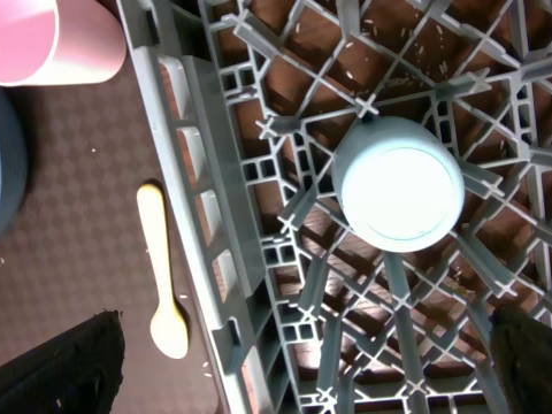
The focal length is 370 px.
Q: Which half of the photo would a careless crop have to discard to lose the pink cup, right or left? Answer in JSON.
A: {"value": "left"}
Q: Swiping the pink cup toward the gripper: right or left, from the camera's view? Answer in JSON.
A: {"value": "right"}
